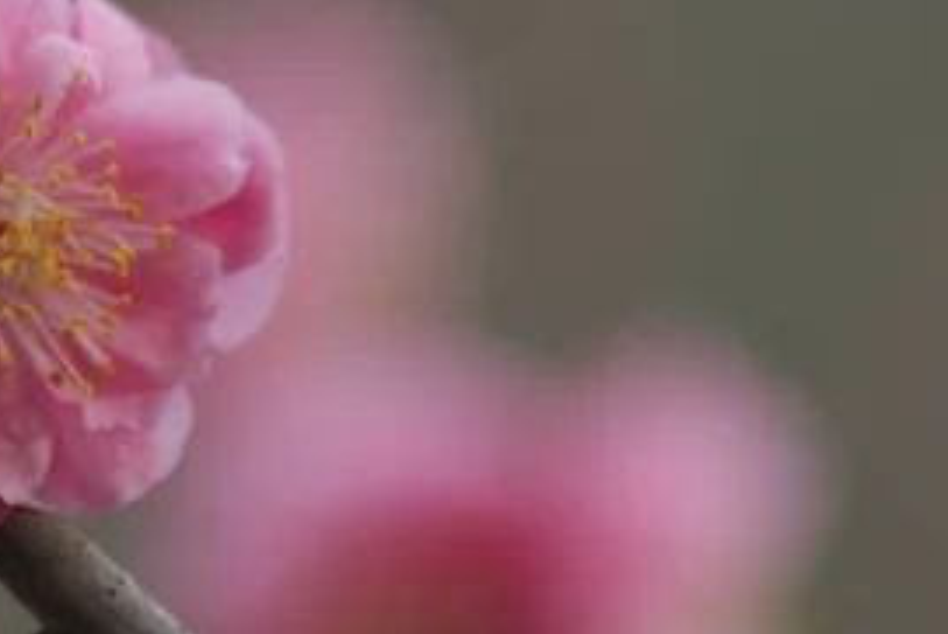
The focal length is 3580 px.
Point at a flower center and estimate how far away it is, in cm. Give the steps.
Position in the image: (36, 246)
Opposite edges: (36, 99), (43, 380)
Apparent size = sqrt((43 - 36)**2 + (380 - 99)**2) = 281 px
Physical size ~ 1.3 cm
Depth = focal length * physical size / apparent size = 3580 * 1.3 / 281 = 16.6 cm
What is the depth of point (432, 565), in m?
0.285
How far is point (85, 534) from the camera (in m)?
0.156
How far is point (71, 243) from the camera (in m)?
0.165
